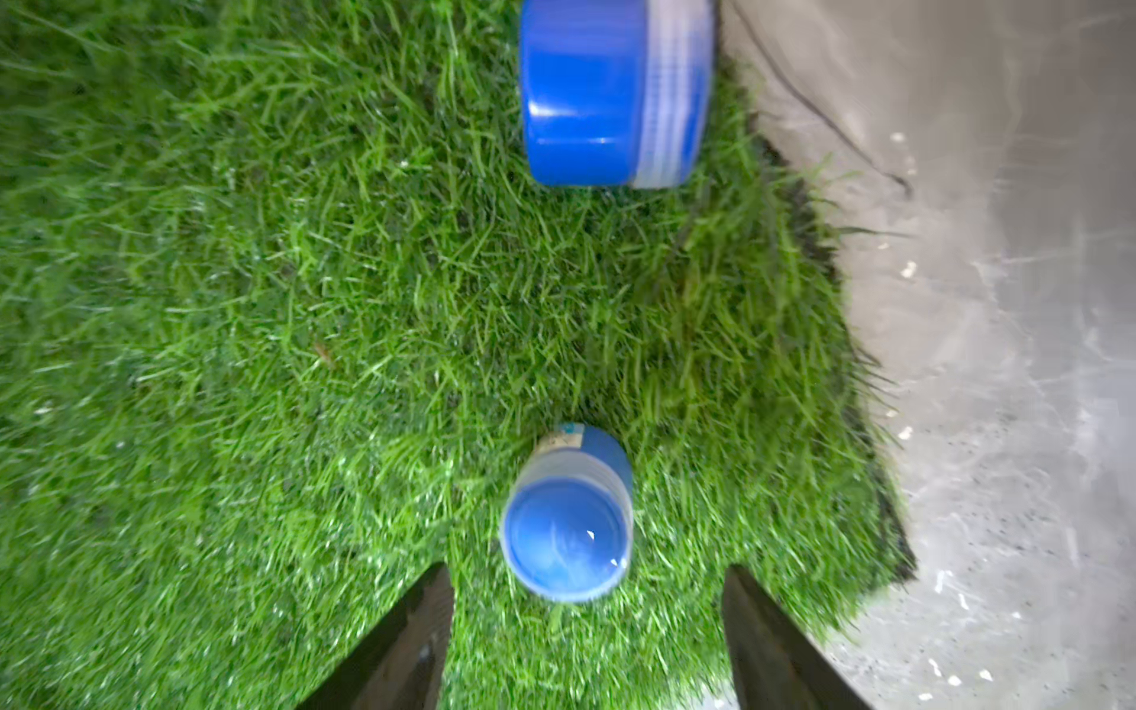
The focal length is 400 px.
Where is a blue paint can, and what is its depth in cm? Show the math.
Position in the image: (565, 521)
Endpoints: (504, 512), (632, 512)
Apparent size = 632 - 504 = 128 px
True size: about 3.4 cm
Distance from the camera = focal length * true size / apparent size = 400 * 3.4 / 128 = 10.6 cm
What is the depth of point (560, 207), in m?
0.109
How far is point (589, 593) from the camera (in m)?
0.105
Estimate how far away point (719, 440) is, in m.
0.131
